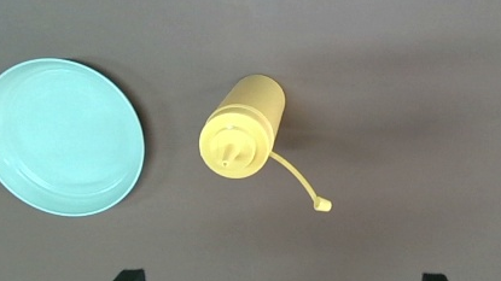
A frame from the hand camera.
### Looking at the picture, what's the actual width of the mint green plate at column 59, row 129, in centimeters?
About 19.9 centimeters, judging by the image.

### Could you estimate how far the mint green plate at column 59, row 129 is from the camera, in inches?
Approximately 22.4 inches.

